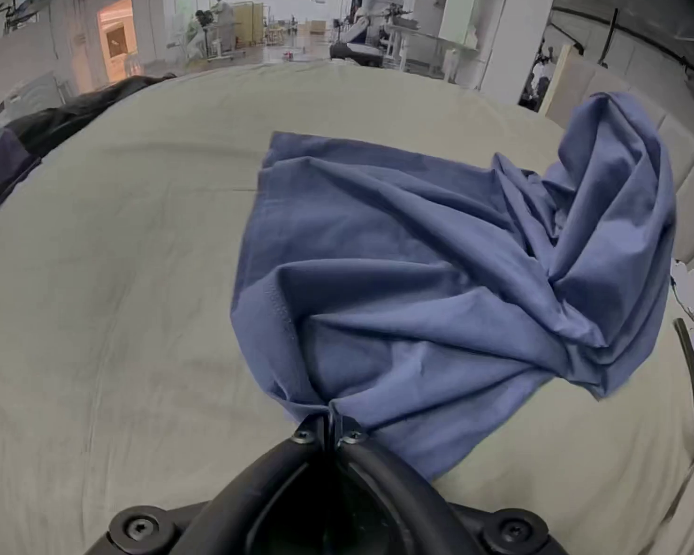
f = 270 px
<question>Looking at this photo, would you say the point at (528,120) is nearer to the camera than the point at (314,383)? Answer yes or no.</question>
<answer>No</answer>
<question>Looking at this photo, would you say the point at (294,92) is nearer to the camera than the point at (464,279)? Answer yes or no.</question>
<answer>No</answer>
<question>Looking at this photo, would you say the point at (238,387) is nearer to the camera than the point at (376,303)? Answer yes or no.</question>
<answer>Yes</answer>
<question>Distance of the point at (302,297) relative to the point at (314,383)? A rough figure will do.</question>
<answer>46 mm</answer>
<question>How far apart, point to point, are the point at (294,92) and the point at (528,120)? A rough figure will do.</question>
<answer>760 mm</answer>
